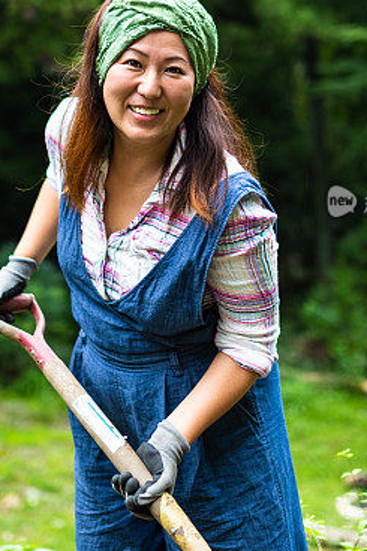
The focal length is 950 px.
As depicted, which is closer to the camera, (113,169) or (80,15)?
(113,169)

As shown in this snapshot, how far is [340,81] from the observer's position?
8.33 m

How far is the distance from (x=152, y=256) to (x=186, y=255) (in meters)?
0.09

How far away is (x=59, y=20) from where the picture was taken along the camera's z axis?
7183 millimetres

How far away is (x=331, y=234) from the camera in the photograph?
945 centimetres

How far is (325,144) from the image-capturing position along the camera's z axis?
9146mm

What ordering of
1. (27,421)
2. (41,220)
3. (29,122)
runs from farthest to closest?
(29,122) → (27,421) → (41,220)

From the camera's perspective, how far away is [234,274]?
1696mm

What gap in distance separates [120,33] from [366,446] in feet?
17.3

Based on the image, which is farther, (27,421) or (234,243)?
(27,421)

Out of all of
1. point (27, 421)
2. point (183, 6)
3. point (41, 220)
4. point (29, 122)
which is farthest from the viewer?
point (29, 122)

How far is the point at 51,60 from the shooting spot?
7.81 m

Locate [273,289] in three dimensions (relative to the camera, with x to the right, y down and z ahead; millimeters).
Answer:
(163, 25, 1734)

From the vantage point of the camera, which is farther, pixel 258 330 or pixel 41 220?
pixel 41 220

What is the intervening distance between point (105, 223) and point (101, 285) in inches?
4.9

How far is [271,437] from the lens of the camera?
185 cm

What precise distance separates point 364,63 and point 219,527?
7063mm

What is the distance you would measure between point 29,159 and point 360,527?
272 inches

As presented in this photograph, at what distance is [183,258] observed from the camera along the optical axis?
5.51 feet

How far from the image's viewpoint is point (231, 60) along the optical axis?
8.75m

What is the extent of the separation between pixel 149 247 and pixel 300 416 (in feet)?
18.7

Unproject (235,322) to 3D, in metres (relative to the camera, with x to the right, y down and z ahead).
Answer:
(0.09, 0.08, 1.72)

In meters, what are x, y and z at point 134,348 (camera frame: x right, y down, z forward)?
(-0.09, 0.14, 1.80)
